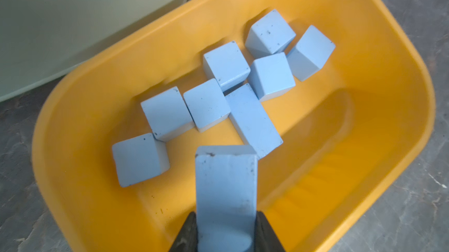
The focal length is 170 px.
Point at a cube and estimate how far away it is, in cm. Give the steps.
Pixel: (309, 55)
Opposite edges: (296, 44), (323, 66)
Span in the image = sqrt((323 - 296)^2 + (66 - 44)^2) = 35 px
True span: about 3.0 cm
Depth = focal length * true span / span in the image = 170 * 3.0 / 35 = 14.6 cm
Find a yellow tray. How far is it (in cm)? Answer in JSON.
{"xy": [352, 120], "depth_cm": 17.7}
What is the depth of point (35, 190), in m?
0.144
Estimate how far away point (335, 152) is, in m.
0.169
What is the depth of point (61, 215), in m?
0.090
